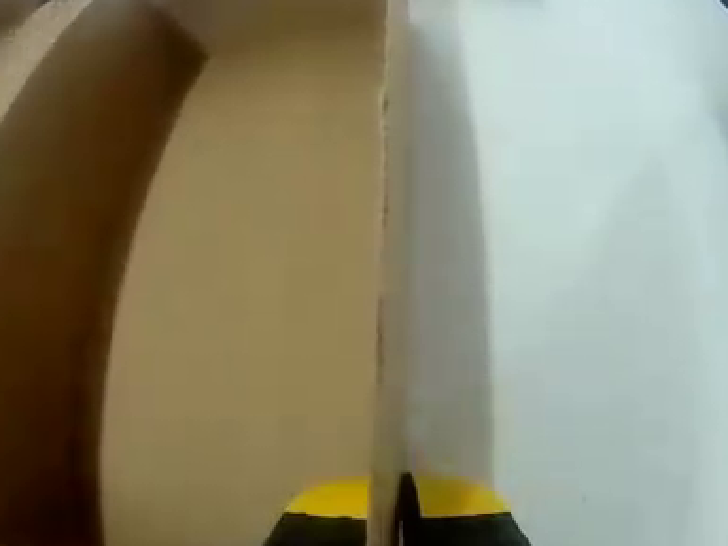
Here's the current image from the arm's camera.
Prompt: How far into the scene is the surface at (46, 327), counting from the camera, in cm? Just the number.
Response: 13.8

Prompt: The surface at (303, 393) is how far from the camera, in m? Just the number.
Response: 0.132

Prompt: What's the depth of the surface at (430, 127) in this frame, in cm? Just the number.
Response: 17.1

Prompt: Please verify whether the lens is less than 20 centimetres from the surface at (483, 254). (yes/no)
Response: yes

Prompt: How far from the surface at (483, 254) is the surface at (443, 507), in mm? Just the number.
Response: 92

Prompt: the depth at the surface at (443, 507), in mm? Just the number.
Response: 84

